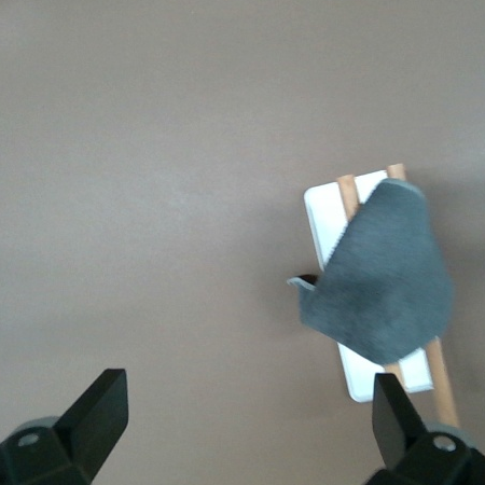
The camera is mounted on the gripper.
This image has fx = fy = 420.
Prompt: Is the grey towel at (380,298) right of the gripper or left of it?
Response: right

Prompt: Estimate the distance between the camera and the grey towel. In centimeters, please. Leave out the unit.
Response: 31.6

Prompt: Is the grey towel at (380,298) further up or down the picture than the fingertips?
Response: up

